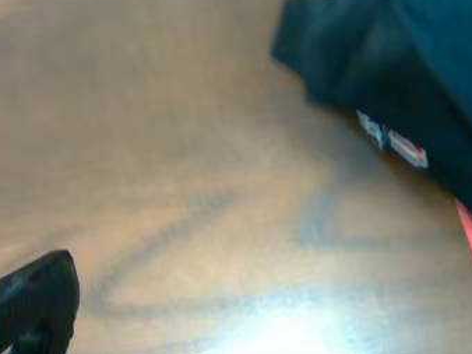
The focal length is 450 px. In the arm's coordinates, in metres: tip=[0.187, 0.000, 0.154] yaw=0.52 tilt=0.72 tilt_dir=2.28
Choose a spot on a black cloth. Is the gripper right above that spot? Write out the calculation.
Black cloth: pixel (384, 80)
Where the gripper would land: (346, 262)
Gap right in the picture: about 0.025 m
Gap up in the picture: about 0.095 m
Picture right, in the arm's axes = (cos(yaw), sin(yaw)) = (cos(0.52), sin(0.52)) = (0.868, 0.497)
Picture up, in the arm's axes = (-sin(yaw), cos(yaw)) = (-0.497, 0.868)
Move = gap right * picture right + gap up * picture up = 0.025 * (0.868, 0.497) + 0.095 * (-0.497, 0.868) = (-0.026, 0.095) m
Goal = tip + move = (0.187, 0.000) + (-0.026, 0.095) = (0.161, 0.095) m
Length of the move = sqrt((-0.026)^2 + 0.095^2) = 0.098 m
Lined up (within 0.02 m)? 0.098 >= 0.02, so no
